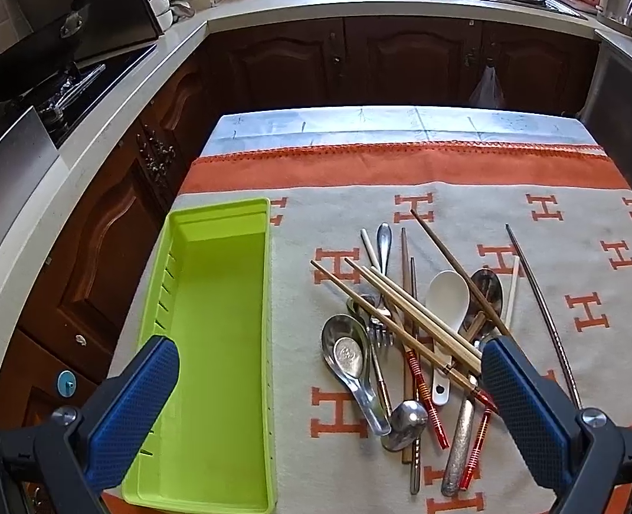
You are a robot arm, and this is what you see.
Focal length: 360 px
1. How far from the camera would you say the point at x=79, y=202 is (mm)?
418 mm
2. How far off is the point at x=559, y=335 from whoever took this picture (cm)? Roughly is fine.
29 cm
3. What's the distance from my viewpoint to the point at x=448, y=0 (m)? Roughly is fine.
0.69 m
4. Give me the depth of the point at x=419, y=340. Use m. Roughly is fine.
0.31 m
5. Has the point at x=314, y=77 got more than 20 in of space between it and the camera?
yes
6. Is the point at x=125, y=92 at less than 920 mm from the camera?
yes
